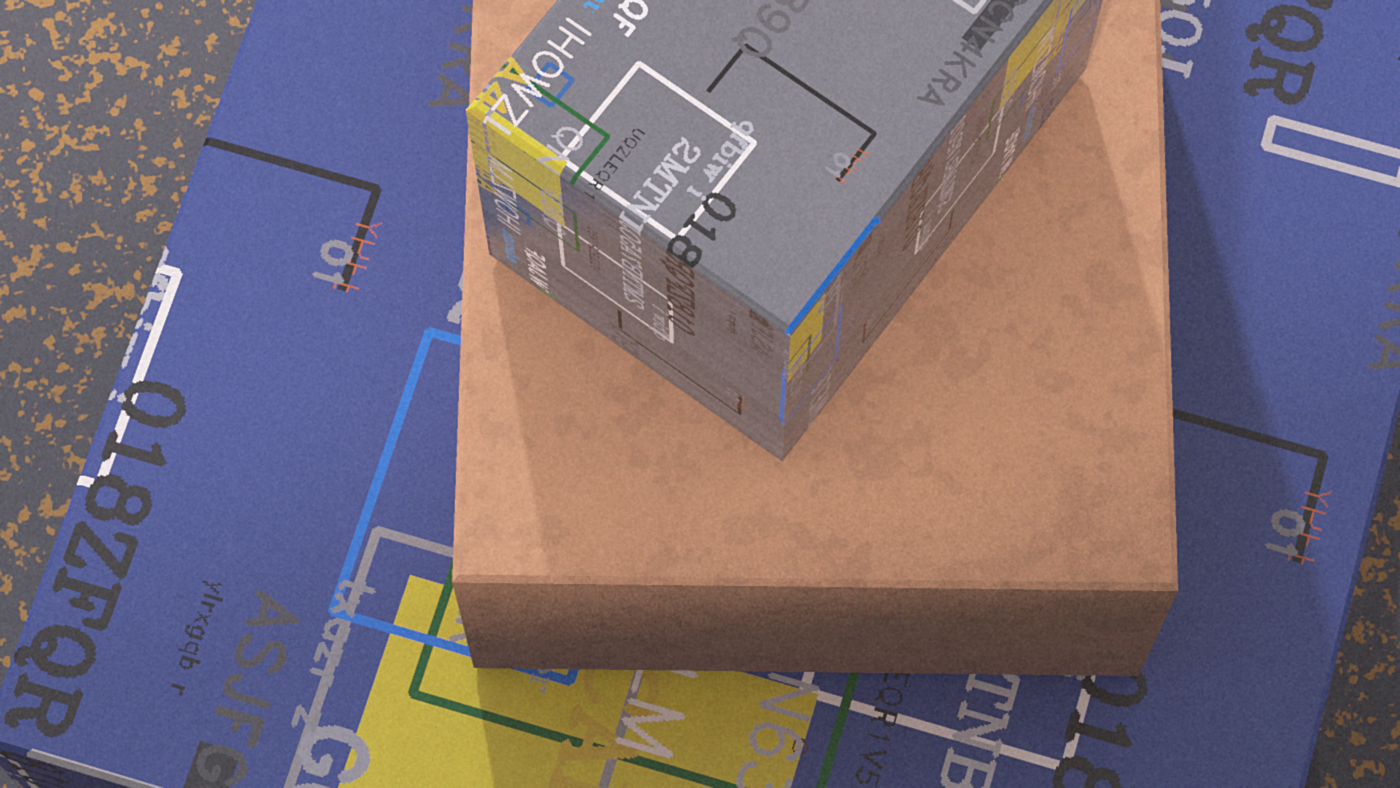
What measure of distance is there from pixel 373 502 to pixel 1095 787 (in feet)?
0.338

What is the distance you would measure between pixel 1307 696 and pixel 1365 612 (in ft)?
0.471

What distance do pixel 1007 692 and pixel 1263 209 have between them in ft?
0.255

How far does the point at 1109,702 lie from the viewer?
476mm

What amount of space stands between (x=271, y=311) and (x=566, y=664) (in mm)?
65

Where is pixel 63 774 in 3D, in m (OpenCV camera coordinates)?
(-0.084, 0.050, 0.480)

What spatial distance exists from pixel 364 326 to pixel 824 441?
3.19 inches

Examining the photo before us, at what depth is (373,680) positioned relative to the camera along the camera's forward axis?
1.565 feet

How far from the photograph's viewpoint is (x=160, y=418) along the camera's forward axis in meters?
0.489

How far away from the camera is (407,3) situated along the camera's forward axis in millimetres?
508

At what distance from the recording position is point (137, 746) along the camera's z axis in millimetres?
474

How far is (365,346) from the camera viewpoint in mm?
492

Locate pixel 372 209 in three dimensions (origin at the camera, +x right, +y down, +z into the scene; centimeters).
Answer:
(-4.5, -2.5, 49.8)

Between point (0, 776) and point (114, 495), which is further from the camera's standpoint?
point (0, 776)

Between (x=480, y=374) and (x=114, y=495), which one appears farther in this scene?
(x=114, y=495)

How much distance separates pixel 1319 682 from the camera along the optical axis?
0.477m

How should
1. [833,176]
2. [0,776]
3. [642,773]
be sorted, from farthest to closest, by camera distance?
[0,776] > [642,773] > [833,176]

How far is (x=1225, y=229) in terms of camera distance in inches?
19.56

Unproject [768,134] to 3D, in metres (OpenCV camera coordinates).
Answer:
(0.008, -0.029, 0.403)

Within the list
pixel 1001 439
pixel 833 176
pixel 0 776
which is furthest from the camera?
pixel 0 776

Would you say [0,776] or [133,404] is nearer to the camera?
[133,404]

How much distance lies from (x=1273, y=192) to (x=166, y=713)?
6.54 inches

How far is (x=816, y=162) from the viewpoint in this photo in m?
0.402
